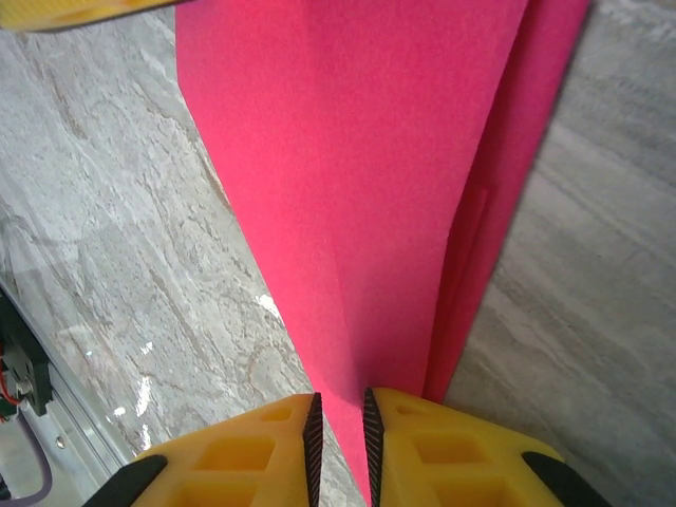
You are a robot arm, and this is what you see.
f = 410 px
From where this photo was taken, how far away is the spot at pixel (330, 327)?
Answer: 9.8 centimetres
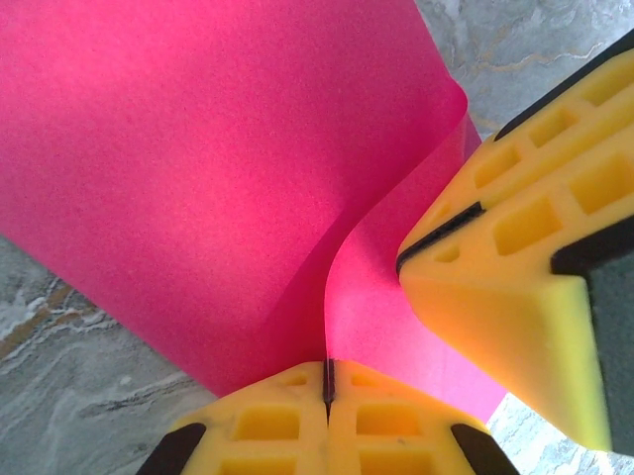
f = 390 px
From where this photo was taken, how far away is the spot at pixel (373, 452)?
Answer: 5.5 centimetres
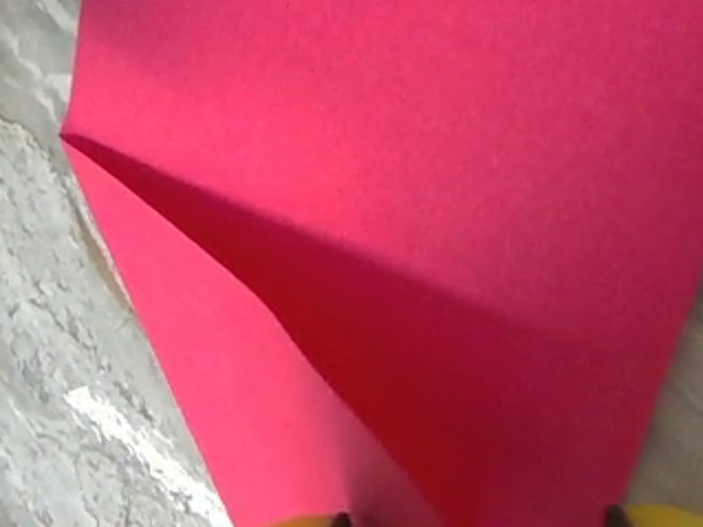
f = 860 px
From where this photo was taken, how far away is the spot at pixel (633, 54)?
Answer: 8.6 centimetres
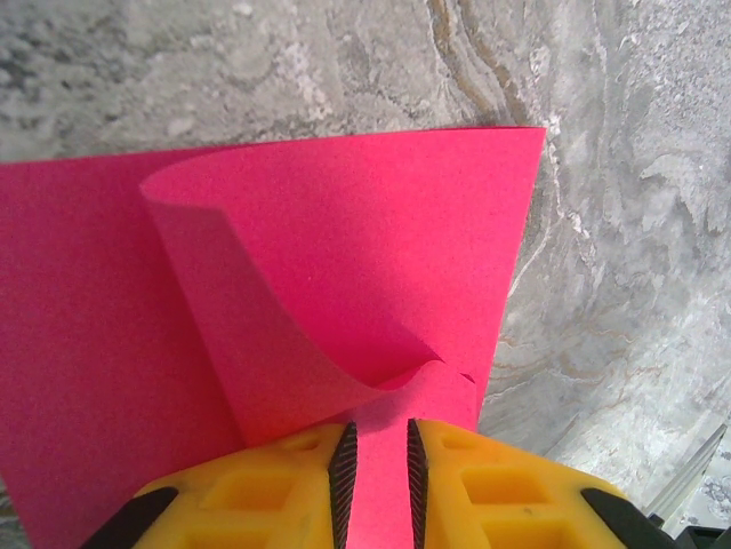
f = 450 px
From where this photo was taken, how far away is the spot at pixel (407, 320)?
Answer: 8.6 centimetres
